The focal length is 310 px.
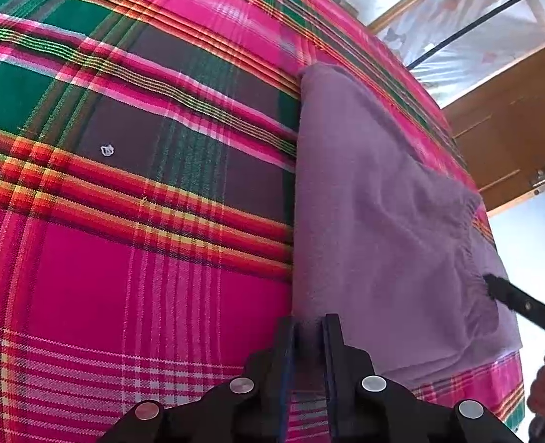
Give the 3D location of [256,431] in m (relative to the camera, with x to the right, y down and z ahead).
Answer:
(-0.005, 0.049, 0.061)

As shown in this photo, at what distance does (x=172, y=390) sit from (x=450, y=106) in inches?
86.27

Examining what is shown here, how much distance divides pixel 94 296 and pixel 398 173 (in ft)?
0.667

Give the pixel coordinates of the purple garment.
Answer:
(378,220)

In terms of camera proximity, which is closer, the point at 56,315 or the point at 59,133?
the point at 56,315

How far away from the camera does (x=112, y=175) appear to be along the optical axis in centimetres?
11.1

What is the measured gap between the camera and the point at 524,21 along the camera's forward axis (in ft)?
3.662

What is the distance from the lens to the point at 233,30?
21.1 cm

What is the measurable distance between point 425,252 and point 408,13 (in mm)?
1795

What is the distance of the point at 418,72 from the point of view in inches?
65.09

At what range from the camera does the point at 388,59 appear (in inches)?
20.98

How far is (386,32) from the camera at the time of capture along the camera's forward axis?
1475 mm

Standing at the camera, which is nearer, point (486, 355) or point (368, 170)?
point (368, 170)

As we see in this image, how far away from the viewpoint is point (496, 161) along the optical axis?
1.175m

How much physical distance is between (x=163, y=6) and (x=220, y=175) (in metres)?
0.148

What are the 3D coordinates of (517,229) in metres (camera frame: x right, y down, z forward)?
(1.199, 0.019, 1.183)

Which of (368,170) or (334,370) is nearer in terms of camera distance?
(334,370)

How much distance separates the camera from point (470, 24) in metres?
1.282
